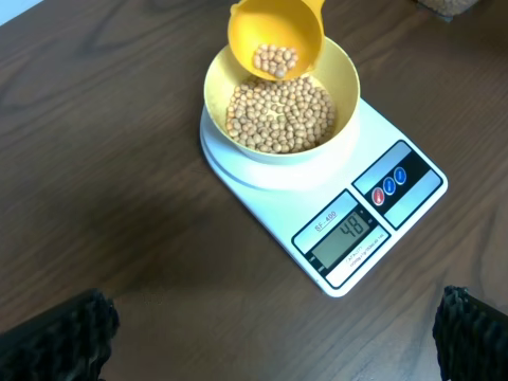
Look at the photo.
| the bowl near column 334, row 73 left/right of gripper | right |
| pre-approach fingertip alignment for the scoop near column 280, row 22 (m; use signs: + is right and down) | 0.003, -0.072 |
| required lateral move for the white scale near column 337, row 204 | right |
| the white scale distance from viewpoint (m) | 0.292 |
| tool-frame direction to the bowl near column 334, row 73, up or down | up |
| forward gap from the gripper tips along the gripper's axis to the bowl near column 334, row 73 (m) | 0.234 |
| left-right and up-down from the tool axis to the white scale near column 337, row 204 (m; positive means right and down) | 0.051, 0.067 |
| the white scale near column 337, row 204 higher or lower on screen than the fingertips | higher |
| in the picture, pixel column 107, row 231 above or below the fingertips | above |
